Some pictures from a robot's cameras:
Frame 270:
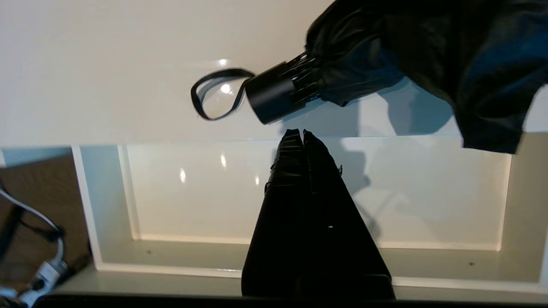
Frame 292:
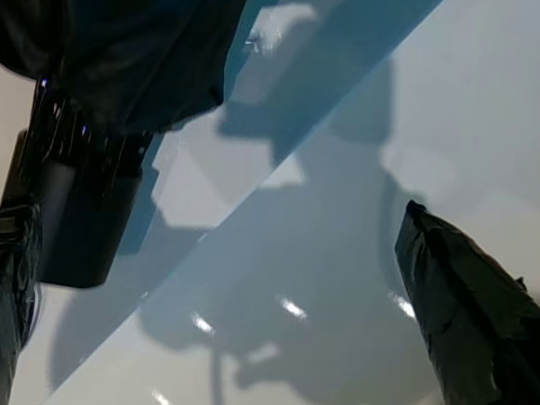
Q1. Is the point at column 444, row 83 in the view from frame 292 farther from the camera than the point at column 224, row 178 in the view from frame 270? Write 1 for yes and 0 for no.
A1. 0

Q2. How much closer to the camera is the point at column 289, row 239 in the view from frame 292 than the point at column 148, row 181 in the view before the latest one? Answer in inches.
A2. 4 inches

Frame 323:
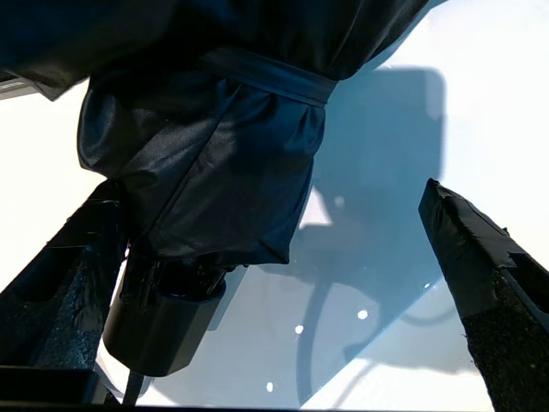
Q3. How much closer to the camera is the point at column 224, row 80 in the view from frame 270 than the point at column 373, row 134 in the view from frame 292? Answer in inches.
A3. 3 inches

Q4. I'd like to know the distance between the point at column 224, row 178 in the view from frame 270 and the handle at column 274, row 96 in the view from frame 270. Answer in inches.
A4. ~9 inches

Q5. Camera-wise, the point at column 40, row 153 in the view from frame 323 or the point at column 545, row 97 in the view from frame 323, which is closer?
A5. The point at column 40, row 153 in the view from frame 323

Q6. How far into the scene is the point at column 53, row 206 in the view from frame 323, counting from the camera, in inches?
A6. ~7 inches

